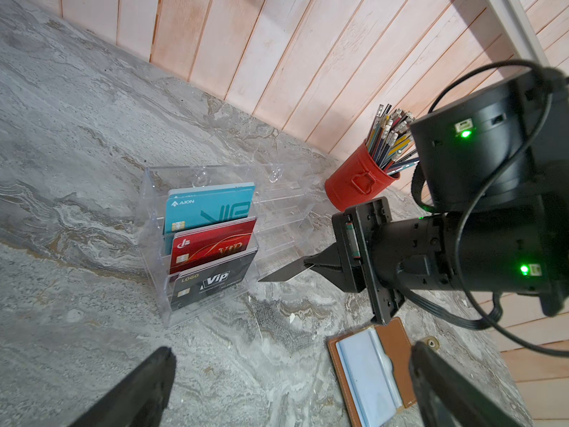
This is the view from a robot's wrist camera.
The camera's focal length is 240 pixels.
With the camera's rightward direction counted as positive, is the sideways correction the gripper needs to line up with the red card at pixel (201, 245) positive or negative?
Negative.
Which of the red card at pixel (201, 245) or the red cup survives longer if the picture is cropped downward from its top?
The red card.
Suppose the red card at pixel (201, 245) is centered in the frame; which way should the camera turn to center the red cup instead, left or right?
Right.
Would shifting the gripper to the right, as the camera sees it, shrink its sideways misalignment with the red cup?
Yes.
